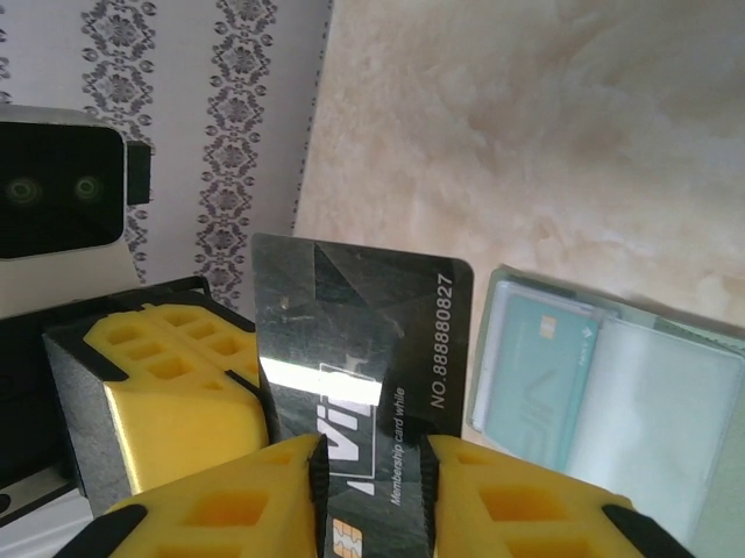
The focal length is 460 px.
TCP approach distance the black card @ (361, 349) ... 1.2 cm
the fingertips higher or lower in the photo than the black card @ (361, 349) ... lower
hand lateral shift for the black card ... left: 0.3 cm
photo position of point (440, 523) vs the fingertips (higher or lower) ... lower
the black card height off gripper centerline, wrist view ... up: 1.8 cm
